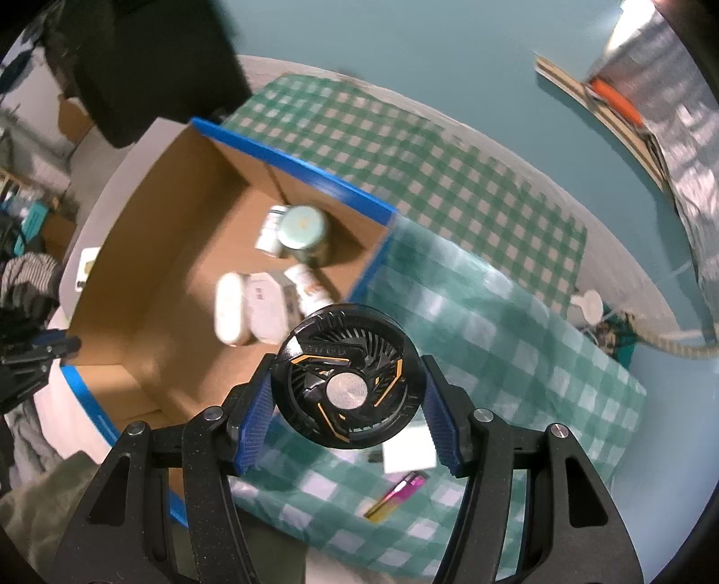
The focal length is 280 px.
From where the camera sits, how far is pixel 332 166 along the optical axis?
0.696 meters

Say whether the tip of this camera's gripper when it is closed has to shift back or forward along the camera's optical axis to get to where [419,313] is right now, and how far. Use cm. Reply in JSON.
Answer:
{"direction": "forward", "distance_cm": 14.6}

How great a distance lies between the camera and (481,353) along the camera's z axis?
0.867ft

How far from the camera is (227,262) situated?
11.52 inches

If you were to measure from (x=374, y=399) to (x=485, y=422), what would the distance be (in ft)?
0.155

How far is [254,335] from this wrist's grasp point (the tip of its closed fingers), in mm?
157

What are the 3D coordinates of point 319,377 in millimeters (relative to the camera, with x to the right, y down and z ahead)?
(-11, 35, 107)

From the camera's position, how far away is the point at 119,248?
0.687 ft

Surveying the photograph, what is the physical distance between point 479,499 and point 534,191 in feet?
2.782

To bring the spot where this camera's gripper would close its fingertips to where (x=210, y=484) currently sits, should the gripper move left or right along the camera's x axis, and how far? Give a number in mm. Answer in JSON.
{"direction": "left", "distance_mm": 34}

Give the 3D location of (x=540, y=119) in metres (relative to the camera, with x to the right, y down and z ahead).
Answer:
(0.462, -0.409, 0.450)

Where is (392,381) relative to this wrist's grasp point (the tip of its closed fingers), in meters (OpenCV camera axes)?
(0.017, 0.000, -0.023)

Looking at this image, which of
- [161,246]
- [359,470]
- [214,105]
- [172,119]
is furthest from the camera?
[214,105]

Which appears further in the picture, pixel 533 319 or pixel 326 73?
pixel 326 73

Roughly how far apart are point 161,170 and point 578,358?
1.700 ft

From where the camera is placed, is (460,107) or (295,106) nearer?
(460,107)

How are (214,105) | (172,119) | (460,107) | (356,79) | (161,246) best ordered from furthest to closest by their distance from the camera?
(214,105) > (172,119) > (356,79) > (460,107) > (161,246)

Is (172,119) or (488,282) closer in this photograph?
(488,282)

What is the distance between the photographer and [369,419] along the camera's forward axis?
10.5 cm

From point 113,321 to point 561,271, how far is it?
0.939 metres

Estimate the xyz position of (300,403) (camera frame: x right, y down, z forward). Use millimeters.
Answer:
(-19, 46, 106)

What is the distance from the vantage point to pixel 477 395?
25.7 centimetres

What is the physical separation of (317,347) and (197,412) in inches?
9.98

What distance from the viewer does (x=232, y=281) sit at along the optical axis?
0.854ft

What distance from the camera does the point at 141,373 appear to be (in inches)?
10.78

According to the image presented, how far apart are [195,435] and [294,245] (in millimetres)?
180

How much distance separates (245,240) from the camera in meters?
0.296
